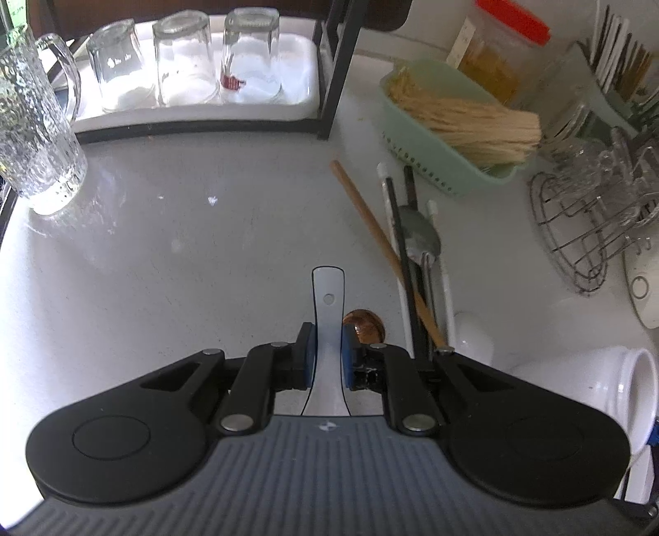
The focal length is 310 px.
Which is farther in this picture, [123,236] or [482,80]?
[482,80]

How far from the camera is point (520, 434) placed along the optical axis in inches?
1.91

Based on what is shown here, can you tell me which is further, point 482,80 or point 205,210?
point 482,80

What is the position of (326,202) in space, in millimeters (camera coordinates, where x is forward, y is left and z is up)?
(242, 2, 45)

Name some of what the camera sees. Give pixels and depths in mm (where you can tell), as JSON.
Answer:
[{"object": "white soup spoon", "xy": [474, 334], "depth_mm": 210}, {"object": "clear plastic spoon", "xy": [328, 289]}, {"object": "metal spoon", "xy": [420, 235], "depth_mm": 236}, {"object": "glass mug", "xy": [33, 136]}]

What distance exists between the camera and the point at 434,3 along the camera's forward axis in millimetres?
258

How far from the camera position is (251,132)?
25.5cm

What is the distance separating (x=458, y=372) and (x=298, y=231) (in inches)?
6.63

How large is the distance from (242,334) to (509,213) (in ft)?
0.922

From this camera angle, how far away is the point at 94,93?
215 millimetres

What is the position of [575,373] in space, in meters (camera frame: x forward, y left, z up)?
(0.232, -0.261, -0.121)

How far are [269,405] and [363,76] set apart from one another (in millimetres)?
363

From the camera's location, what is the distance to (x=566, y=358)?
237 millimetres

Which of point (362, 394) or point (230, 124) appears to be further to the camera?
point (230, 124)

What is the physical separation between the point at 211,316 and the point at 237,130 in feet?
0.529

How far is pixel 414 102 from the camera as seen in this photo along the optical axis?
233mm

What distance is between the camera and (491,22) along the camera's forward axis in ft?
0.689

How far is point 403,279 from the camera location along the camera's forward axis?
209 mm
